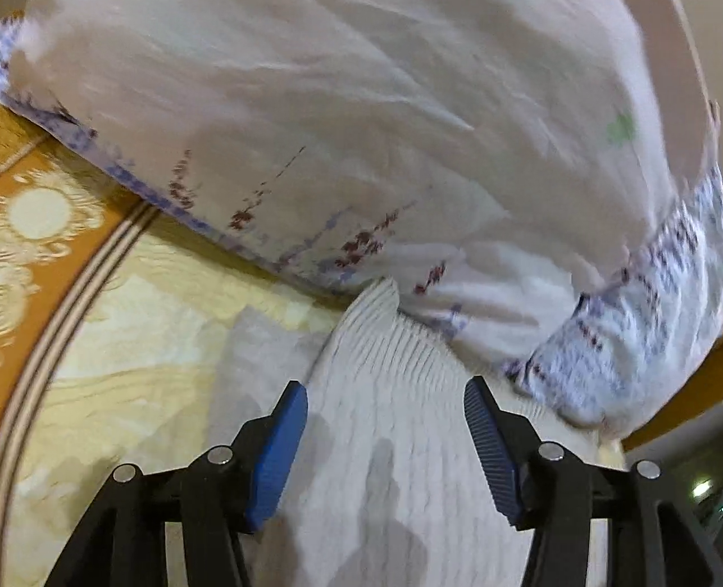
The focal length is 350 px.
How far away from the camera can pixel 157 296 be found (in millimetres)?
151

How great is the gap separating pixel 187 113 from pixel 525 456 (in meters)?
0.165

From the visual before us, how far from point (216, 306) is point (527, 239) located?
18.7 cm

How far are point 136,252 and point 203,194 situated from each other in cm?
4.9

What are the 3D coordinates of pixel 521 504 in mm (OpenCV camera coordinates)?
(35, 48, 62)

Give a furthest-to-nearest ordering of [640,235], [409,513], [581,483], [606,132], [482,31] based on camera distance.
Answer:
[640,235]
[409,513]
[606,132]
[482,31]
[581,483]

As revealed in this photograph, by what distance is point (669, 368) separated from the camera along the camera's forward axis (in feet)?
1.015

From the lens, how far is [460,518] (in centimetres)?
17.0

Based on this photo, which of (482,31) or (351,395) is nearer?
(482,31)

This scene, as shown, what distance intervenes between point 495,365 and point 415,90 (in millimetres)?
240

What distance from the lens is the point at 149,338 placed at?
0.138m

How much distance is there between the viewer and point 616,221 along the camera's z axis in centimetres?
18.6

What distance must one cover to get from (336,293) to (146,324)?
119 mm

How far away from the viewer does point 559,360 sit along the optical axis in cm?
30.1

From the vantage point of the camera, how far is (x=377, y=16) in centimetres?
9.2

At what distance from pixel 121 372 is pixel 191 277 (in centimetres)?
6.7

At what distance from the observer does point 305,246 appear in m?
0.183

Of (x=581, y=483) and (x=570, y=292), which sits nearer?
(x=581, y=483)

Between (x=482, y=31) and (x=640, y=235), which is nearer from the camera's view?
(x=482, y=31)

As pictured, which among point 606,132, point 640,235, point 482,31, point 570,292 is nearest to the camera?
point 482,31

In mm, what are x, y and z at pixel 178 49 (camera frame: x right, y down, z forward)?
(-72, -93, 95)

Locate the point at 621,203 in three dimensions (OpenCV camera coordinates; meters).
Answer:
(0.162, -0.058, 0.168)

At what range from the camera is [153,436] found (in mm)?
115
